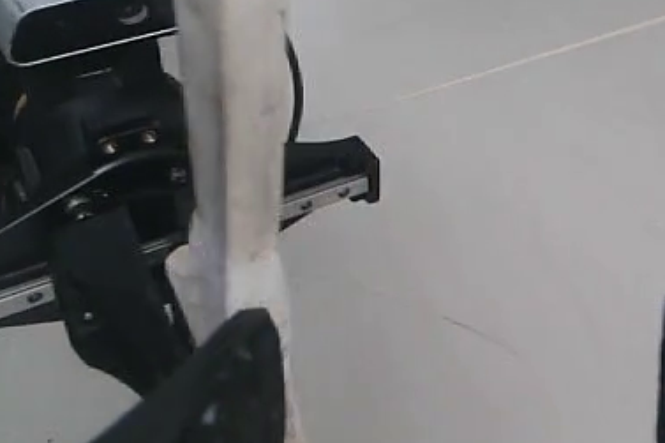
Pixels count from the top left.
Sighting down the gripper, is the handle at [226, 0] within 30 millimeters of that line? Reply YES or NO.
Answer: NO
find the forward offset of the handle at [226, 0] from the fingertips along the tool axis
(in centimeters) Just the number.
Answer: 1.3
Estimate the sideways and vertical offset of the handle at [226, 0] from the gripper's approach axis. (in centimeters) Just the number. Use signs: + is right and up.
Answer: [-3.1, 4.8]
